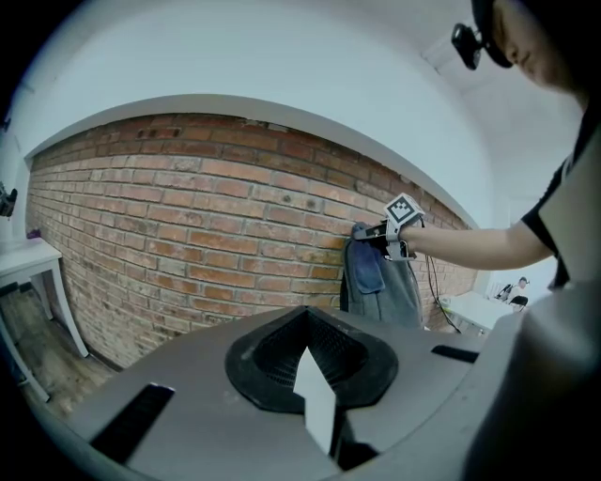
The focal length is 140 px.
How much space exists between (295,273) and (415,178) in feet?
2.13

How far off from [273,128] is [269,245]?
1.343 feet

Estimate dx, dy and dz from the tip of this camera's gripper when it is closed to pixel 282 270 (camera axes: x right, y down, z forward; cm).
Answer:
(-7.6, 5.4, 36.4)

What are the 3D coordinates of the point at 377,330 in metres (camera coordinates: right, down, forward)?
(0.045, 0.055, 0.070)

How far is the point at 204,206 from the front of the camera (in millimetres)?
392

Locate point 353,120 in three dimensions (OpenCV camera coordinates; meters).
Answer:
(0.150, -0.345, 0.327)

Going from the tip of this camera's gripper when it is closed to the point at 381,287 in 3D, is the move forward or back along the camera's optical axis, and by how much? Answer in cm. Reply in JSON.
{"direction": "forward", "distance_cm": 23.3}

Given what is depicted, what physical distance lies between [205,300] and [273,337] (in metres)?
0.50

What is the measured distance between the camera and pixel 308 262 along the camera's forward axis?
0.49m

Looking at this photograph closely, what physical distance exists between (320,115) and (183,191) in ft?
1.56

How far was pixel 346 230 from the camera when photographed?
0.52m

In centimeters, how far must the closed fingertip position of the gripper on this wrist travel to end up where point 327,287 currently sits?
44.3

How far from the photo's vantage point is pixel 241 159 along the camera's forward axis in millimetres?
403

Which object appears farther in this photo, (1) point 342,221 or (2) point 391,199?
(2) point 391,199

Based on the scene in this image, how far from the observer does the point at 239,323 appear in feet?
0.26

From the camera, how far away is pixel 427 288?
712 mm

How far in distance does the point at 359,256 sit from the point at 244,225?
368 mm

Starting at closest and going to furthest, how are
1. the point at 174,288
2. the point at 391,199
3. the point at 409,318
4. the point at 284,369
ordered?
the point at 284,369
the point at 409,318
the point at 174,288
the point at 391,199

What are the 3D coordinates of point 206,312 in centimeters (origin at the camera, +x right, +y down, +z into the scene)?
(-34.9, 26.8, 42.1)

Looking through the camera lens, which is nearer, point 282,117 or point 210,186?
point 282,117

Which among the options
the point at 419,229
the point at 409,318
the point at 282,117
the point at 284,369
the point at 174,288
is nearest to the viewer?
the point at 284,369

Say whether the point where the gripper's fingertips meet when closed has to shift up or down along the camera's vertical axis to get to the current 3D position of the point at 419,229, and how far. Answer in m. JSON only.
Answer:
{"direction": "up", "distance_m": 0.076}

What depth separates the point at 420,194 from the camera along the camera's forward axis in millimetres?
607

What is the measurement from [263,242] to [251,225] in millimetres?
67

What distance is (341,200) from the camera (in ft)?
1.64

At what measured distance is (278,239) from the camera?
461mm

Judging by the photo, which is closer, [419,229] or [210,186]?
[419,229]
